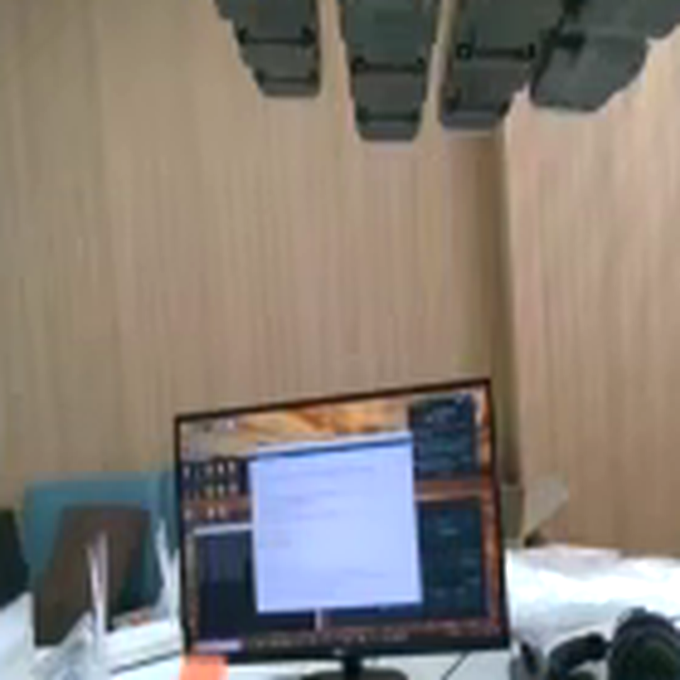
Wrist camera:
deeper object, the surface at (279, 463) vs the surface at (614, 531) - the surface at (614, 531)
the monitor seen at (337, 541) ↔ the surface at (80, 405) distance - 2.01 m
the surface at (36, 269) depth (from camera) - 2.77 m
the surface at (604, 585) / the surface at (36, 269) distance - 2.45 m
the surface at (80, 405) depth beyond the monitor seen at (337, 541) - 1.70 m
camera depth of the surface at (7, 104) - 2.79 m
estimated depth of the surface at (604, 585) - 1.09 m
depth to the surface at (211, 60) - 2.77 m
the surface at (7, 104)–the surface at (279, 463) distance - 2.31 m
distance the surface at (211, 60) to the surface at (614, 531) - 2.13 m
